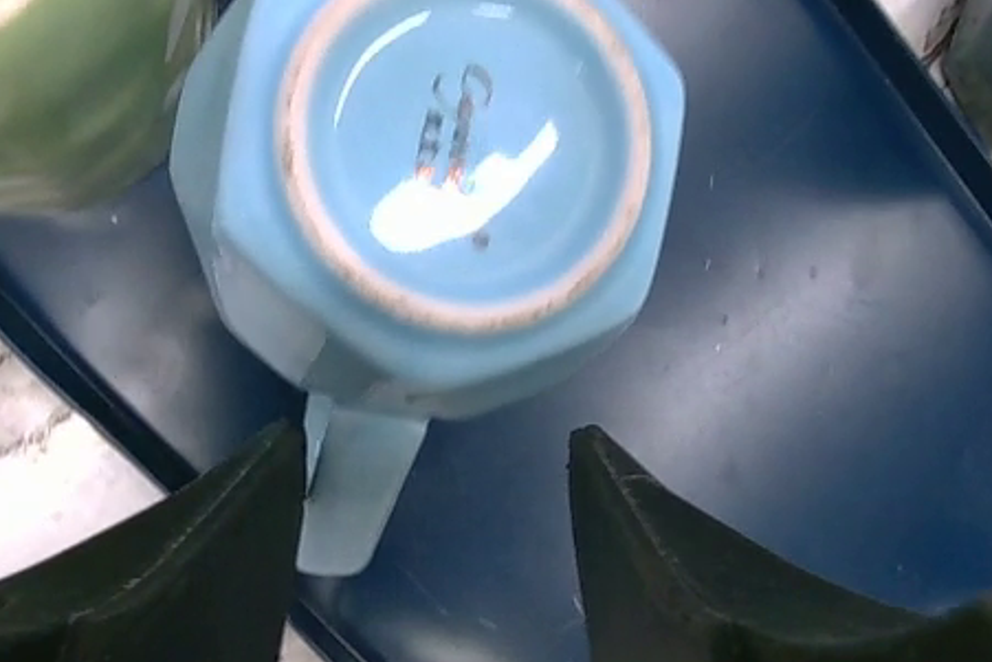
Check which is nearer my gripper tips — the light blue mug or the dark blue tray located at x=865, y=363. The light blue mug.
